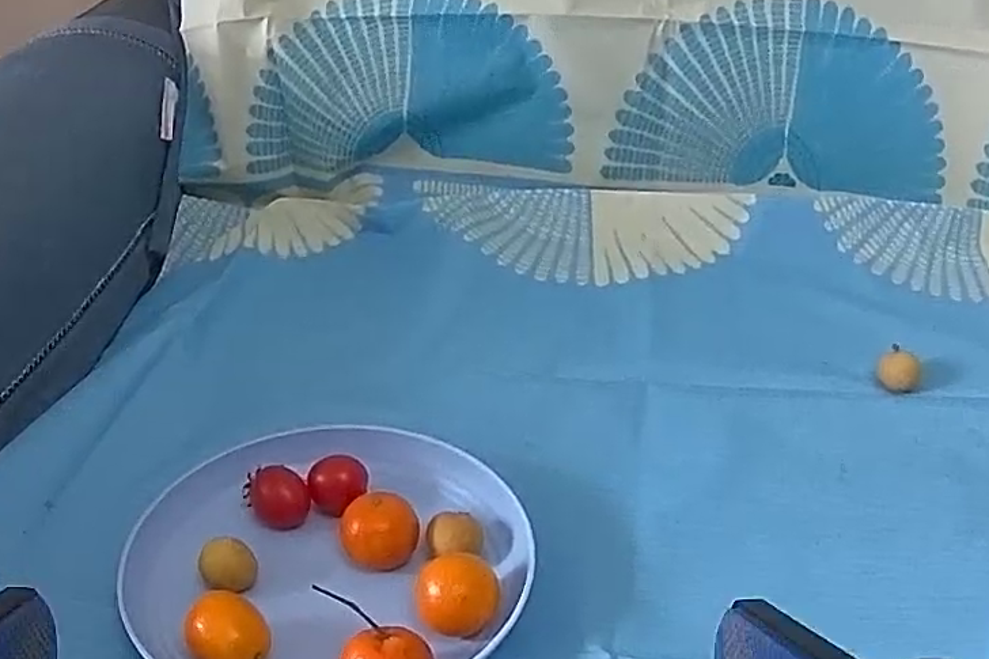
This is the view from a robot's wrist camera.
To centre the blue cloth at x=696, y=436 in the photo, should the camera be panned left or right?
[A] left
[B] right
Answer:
B
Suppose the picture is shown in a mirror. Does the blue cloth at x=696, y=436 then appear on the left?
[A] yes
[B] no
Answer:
A
